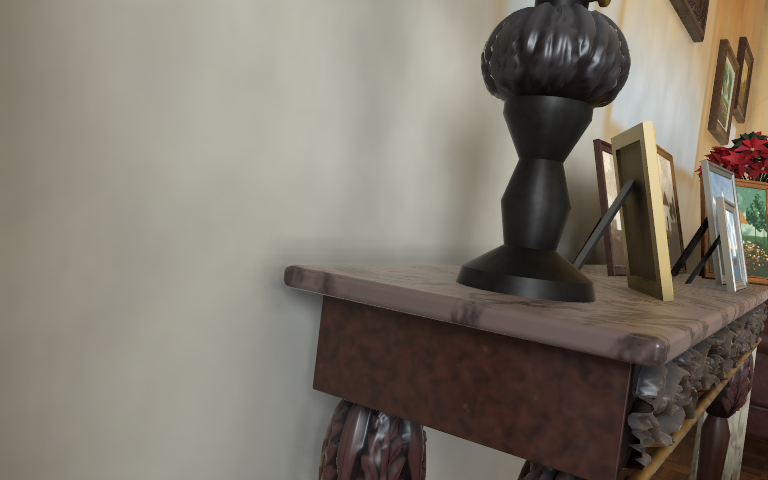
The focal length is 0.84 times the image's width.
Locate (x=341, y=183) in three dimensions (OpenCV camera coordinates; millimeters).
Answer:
(-54, -71, 820)

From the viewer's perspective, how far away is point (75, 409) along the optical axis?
55.8 cm

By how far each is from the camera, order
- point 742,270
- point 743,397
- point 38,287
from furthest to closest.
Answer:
point 743,397 > point 742,270 > point 38,287

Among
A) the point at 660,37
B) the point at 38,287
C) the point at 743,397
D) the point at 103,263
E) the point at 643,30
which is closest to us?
the point at 38,287

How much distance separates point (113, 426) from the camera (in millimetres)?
591

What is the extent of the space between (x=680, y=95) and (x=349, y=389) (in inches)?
85.04

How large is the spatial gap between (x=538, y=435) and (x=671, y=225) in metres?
1.292

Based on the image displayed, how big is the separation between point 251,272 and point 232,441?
0.619 ft

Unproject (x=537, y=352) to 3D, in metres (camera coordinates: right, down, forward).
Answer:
(0.140, 0.103, 0.593)

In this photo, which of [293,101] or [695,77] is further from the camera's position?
[695,77]

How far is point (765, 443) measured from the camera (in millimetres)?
3207

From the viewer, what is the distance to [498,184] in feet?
3.946

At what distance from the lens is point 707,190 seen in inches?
55.04

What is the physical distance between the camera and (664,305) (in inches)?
30.43

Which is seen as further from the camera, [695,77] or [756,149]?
[695,77]

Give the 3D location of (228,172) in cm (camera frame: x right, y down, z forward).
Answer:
(-15.9, -6.9, 66.6)

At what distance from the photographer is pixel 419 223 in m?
0.988

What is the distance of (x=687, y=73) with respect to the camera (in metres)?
2.463

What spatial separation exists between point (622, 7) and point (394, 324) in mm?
1370

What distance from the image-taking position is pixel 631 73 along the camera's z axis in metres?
1.837

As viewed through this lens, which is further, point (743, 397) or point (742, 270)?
point (743, 397)

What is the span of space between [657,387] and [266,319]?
0.412 m

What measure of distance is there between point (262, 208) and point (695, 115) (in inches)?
98.15
